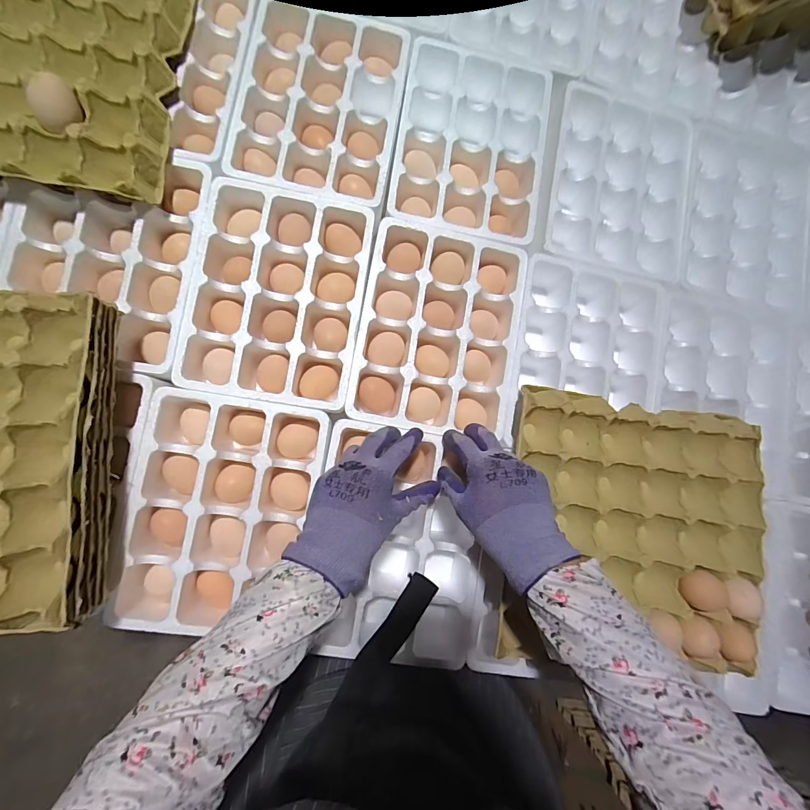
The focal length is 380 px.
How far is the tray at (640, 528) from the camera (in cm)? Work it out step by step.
Opposite edges: (538, 387), (538, 662)
Actual size ≈ 31.4 cm
Size in the image = 662 - 387 = 275 px
Distance from the camera = focal length × actual size / size in the image = 380 × 31.4 / 275 = 43.4 cm
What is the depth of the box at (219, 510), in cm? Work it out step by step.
Opposite edges: (229, 396), (190, 635)
Actual size ≈ 27.0 cm
Size in the image = √((229 - 190)² + (635 - 396)²) = 242 px
Distance from the camera = focal length × actual size / size in the image = 380 × 27.0 / 242 = 42.4 cm
